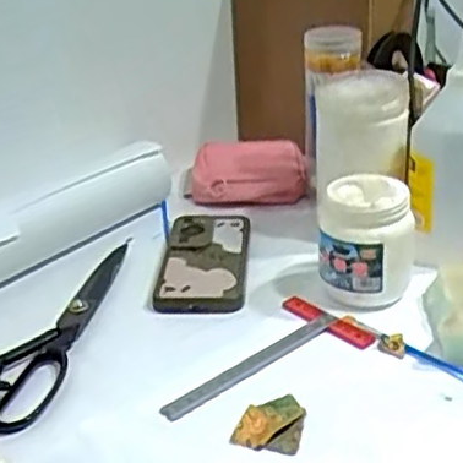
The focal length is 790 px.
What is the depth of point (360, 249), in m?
0.626
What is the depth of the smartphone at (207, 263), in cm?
73.9
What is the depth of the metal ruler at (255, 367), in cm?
60.0
